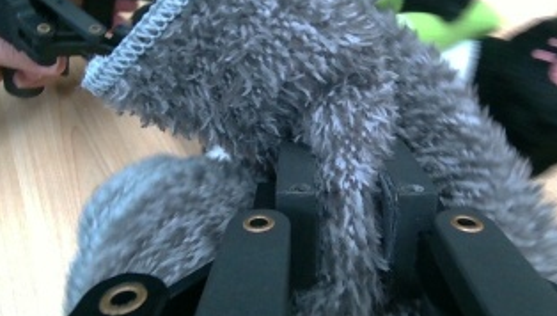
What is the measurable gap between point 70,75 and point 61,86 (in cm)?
1.1

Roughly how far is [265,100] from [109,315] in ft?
0.20

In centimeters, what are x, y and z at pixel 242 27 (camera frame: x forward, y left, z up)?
(9.8, 0.9, 3.3)

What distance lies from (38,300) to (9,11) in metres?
0.16

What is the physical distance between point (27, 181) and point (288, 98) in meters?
0.26

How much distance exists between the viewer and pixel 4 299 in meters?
0.24

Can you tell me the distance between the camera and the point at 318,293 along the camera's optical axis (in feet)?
0.26

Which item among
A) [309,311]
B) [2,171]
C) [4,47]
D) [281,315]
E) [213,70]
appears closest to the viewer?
[281,315]

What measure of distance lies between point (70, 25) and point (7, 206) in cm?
14.7

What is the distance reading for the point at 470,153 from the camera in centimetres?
9.4

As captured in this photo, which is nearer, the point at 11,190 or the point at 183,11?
the point at 183,11

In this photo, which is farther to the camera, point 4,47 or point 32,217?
point 32,217

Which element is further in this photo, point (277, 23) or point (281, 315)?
point (277, 23)

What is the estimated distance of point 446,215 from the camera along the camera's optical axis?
0.07 meters

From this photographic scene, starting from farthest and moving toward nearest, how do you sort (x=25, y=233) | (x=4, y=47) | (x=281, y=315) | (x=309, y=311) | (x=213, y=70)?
1. (x=25, y=233)
2. (x=4, y=47)
3. (x=213, y=70)
4. (x=309, y=311)
5. (x=281, y=315)

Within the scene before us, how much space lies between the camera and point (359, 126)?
9.0cm

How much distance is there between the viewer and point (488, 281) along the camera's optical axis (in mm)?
56

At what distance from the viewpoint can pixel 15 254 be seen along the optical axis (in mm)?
256

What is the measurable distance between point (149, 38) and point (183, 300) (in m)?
0.07

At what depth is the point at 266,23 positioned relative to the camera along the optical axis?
0.316 feet

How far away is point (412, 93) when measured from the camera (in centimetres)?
10.5

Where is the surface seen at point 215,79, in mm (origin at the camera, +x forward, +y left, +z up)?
(103, 16, 21)

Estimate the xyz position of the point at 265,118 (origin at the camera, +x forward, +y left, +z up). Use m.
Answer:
(0.102, 0.003, 0.011)
